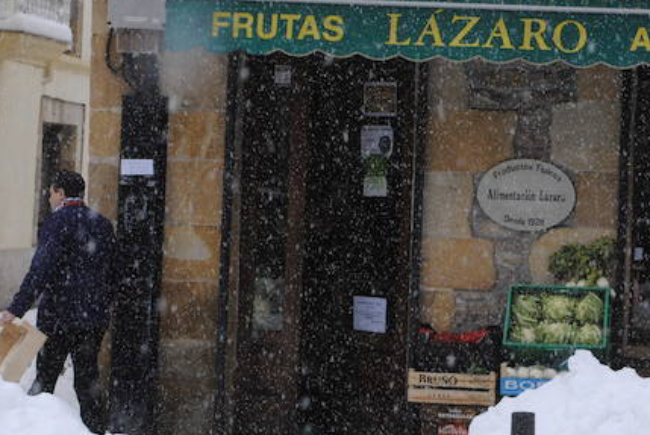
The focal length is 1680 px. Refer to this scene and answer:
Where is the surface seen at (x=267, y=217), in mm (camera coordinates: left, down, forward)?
(422, -1, 12429)

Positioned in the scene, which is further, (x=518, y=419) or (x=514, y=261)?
(x=514, y=261)

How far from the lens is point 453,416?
10.8m

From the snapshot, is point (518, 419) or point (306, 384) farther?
point (306, 384)

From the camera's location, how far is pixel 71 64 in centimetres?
2687

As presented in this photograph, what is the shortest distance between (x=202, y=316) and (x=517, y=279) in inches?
87.8

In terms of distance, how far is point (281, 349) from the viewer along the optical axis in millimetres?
12340

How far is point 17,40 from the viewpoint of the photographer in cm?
2274

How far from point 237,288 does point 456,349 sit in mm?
1991

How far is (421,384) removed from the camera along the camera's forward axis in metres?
10.8

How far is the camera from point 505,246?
1158 centimetres

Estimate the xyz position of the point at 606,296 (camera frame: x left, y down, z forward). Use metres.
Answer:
(-1.87, 0.52, 11.11)

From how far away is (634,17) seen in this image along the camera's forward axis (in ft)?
34.7

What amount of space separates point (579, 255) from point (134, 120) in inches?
126

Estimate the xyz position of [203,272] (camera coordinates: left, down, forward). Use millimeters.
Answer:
(851, 382, 11930)

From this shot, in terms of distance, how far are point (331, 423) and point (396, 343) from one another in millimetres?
794

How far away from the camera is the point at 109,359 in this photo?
12.0 metres

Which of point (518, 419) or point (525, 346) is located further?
point (525, 346)

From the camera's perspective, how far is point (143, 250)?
38.2ft

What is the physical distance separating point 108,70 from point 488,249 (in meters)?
2.98

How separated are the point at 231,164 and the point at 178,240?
0.65m
